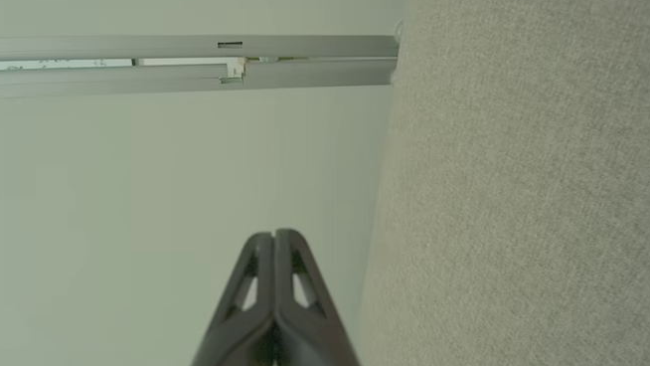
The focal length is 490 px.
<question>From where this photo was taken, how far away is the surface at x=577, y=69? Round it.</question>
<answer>around 23 cm</answer>
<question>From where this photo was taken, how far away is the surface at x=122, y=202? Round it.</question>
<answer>around 63 cm</answer>
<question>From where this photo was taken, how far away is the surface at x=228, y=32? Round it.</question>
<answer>around 60 cm</answer>
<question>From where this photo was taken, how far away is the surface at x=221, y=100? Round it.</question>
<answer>around 61 cm</answer>
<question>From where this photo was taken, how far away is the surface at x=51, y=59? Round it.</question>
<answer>around 54 cm</answer>
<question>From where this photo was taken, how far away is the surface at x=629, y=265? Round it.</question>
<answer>around 20 cm</answer>
